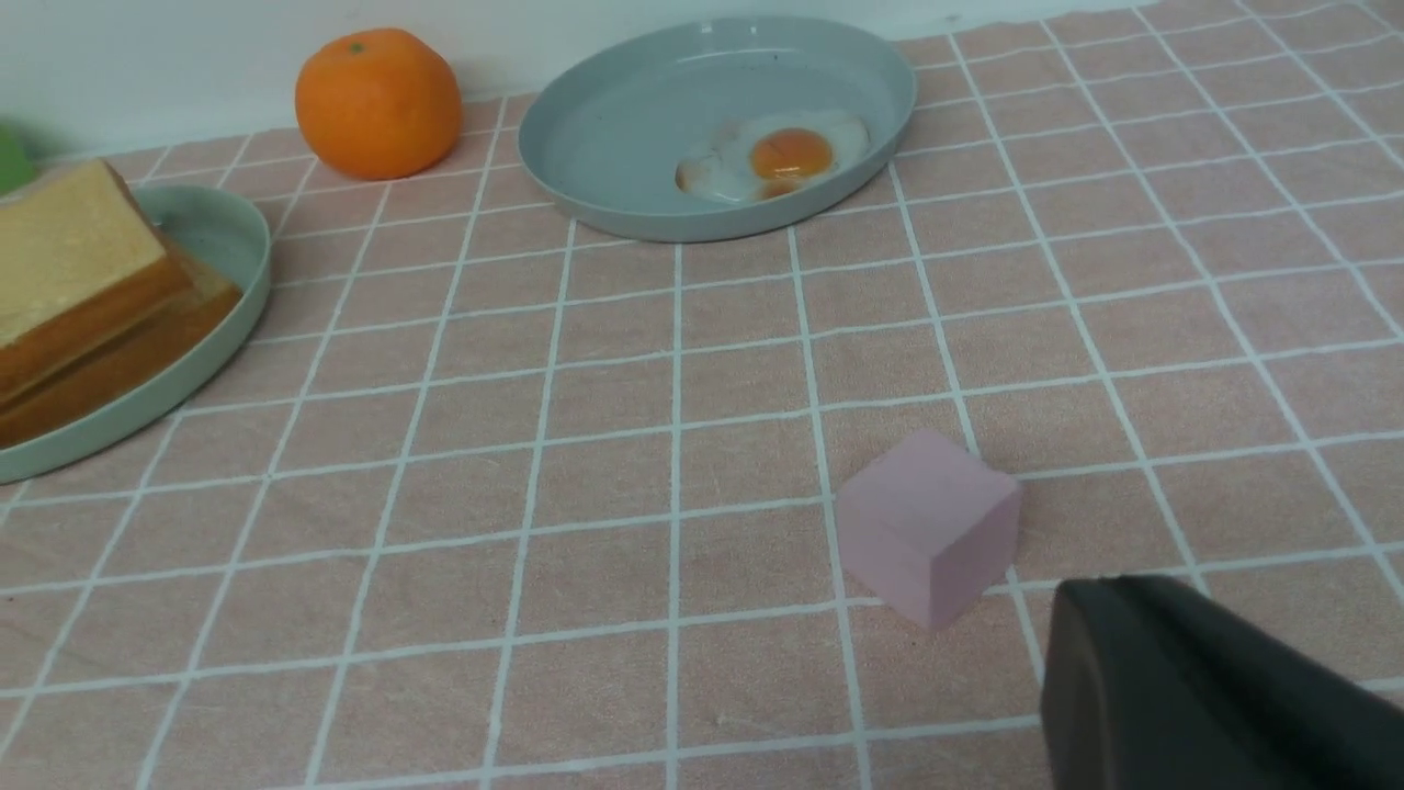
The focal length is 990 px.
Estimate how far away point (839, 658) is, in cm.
26.6
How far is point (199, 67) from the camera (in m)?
0.539
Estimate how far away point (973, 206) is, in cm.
40.9
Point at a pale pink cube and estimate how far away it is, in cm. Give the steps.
Position in the image: (926, 525)
Opposite edges: (862, 470), (999, 580)
Apparent span = √((999 − 862)² + (580 − 470)²) = 176 px
Actual span ≈ 4.9 cm
Depth = focal length × actual span ÷ apparent span = 990 × 4.9 ÷ 176 = 27.6 cm
